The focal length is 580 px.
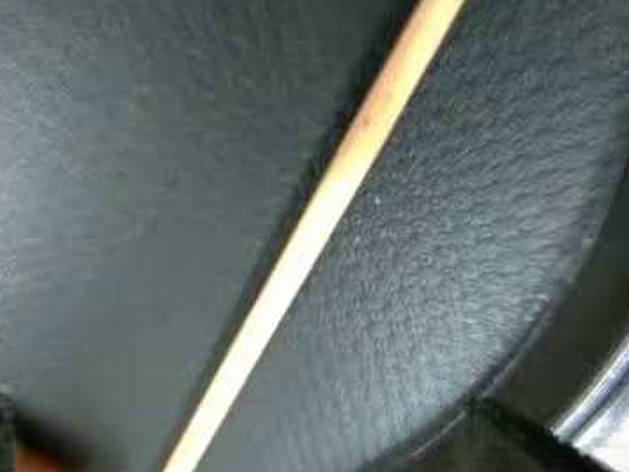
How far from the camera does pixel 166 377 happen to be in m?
0.171

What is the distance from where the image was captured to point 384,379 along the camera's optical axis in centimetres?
16.5

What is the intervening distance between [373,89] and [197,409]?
4.38 inches

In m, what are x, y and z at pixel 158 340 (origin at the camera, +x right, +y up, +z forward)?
(-0.046, -0.030, 0.164)

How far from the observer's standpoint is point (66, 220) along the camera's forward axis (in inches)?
5.73

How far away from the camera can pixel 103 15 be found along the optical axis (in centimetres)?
11.9

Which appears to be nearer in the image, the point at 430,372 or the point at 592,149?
the point at 592,149

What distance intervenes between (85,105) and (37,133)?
0.051ft

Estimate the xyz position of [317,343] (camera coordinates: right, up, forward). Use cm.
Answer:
(0.0, -3.0, 16.0)

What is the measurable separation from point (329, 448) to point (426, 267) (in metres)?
0.070

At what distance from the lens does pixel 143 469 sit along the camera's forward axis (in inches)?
7.57

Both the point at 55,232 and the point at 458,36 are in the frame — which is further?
the point at 55,232

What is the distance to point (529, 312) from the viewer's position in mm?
150

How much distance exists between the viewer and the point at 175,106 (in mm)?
128

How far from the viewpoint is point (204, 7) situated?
11.7cm

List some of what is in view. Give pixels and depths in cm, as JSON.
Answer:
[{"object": "thin wooden stick", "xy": [348, 170], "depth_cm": 13.4}]

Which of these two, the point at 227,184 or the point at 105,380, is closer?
the point at 227,184
